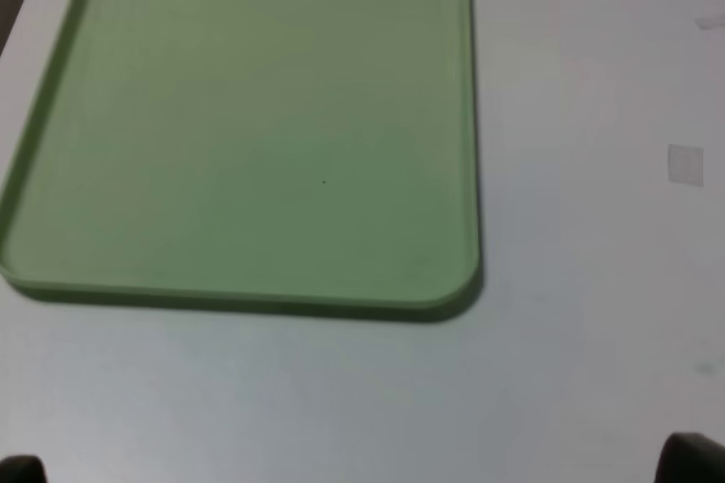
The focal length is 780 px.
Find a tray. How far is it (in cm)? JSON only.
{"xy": [238, 154], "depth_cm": 45.0}
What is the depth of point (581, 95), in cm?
47.2
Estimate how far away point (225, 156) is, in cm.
45.0
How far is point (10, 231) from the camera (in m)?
0.423
